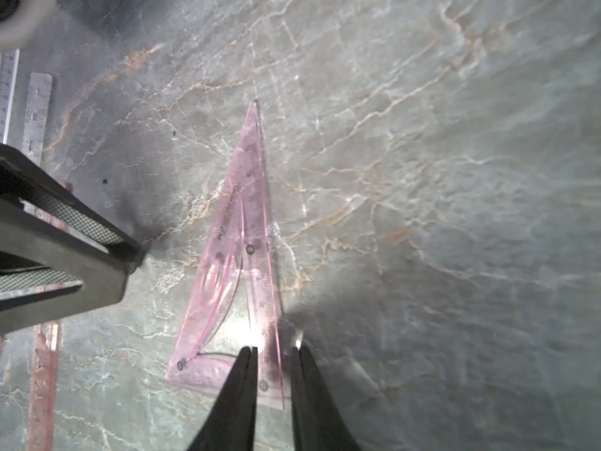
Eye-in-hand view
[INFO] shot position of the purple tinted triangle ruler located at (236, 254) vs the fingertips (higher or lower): higher
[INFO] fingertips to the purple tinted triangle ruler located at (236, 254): 4.4 cm
